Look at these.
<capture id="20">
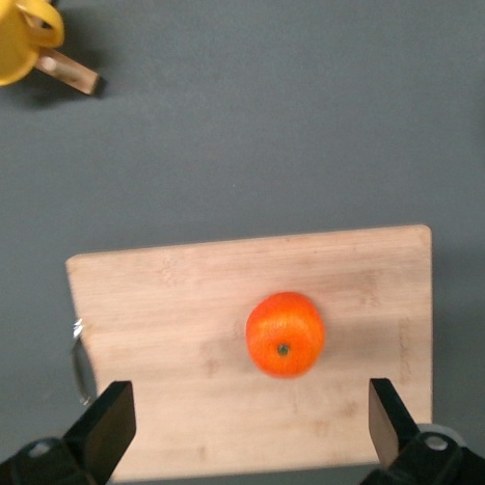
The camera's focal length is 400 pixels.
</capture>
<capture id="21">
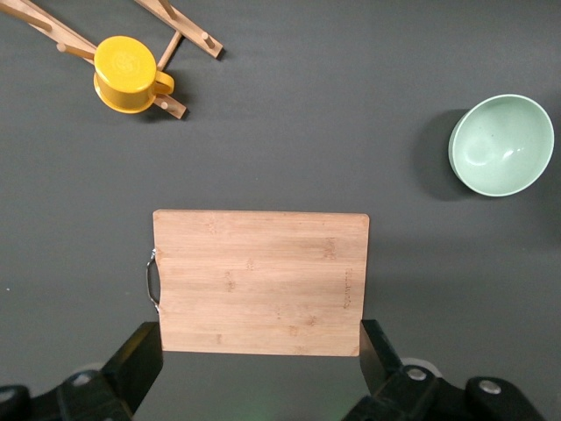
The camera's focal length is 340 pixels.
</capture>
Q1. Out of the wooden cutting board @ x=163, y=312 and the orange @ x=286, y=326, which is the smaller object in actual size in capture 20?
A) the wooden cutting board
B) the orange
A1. B)

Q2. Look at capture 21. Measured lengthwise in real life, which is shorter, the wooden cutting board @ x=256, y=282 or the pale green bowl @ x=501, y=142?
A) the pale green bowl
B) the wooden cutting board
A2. A)

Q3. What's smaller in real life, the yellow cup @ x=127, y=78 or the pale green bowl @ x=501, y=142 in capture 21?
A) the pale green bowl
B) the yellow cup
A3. B)

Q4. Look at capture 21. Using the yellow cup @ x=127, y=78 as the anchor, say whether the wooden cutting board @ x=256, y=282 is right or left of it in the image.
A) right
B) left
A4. A)

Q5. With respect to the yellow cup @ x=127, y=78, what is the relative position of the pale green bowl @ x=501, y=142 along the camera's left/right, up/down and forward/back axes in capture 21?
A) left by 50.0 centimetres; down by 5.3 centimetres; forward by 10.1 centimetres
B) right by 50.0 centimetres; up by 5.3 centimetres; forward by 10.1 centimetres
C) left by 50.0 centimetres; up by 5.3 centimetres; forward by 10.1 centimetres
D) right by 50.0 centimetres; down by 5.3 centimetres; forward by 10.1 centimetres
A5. D)

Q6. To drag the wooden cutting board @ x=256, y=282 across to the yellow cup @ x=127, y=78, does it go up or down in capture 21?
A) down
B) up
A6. B)

